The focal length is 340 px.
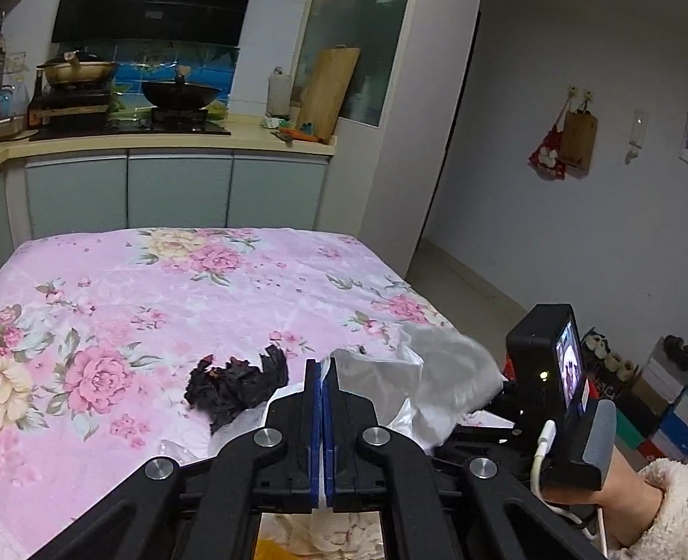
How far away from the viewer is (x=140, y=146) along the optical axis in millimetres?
880

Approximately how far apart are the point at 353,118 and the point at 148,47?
997 mm

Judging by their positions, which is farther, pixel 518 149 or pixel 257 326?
pixel 518 149

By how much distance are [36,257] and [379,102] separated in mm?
1053

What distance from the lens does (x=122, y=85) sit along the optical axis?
110.5cm

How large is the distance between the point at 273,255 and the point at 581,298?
199.1 cm

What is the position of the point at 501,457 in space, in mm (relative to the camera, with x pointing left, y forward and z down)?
(-101, 177, 109)

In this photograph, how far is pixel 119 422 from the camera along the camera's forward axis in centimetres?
22.8

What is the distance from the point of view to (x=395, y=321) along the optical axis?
464mm

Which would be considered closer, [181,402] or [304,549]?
[304,549]

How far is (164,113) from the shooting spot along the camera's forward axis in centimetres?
108.7

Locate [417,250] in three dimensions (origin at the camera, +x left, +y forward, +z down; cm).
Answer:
(-59.9, 274.7, -23.9)

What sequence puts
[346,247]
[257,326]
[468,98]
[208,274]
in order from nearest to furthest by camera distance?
[257,326] → [208,274] → [346,247] → [468,98]

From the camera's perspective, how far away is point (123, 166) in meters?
0.87

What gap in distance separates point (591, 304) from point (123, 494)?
89.08 inches

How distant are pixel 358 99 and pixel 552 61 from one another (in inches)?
63.19

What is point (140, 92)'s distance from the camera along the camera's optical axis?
117.2cm

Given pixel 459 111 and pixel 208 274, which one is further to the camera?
pixel 459 111

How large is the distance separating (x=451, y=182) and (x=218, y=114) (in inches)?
70.33

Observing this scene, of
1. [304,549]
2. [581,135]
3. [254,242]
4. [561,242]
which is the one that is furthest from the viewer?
[561,242]

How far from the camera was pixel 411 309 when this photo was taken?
0.51m

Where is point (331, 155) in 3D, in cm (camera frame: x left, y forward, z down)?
(4.4, 127.5, -48.4)

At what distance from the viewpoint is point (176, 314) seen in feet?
1.20
